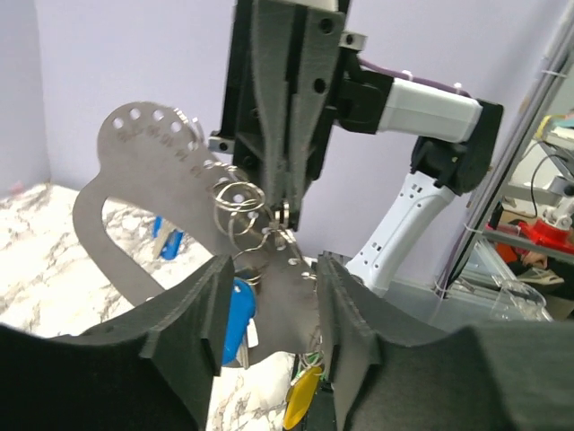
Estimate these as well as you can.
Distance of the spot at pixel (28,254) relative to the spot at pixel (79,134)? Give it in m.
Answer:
0.344m
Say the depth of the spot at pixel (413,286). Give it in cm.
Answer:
Roughly 85.6cm from the viewpoint.
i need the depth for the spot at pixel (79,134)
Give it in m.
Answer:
Around 0.855m.
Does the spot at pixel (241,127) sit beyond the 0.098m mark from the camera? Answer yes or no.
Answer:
yes
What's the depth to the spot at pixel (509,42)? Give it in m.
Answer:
Roughly 0.643m from the viewpoint.
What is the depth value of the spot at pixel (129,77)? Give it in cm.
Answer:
Estimated at 78.0cm.
